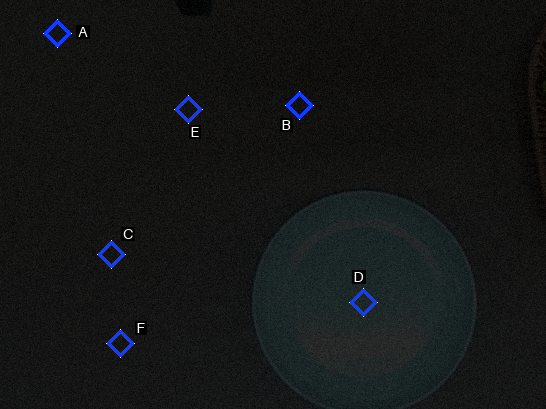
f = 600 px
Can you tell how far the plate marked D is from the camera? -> 0.535 m
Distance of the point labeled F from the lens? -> 0.560 m
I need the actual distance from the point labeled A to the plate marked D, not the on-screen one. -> 0.390 m
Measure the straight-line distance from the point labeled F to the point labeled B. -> 0.275 m
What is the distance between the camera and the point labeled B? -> 0.572 m
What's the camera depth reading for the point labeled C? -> 0.572 m
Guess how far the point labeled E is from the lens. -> 0.583 m
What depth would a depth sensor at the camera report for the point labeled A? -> 0.607 m
